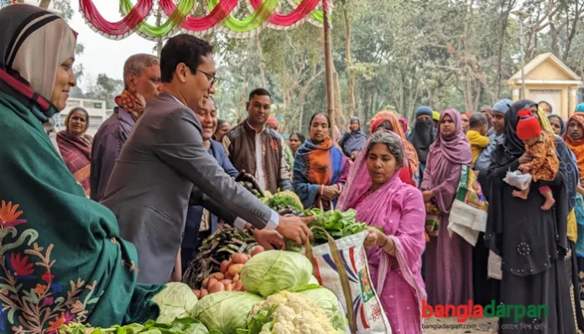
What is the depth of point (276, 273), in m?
2.11
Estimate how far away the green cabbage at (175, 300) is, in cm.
198.6
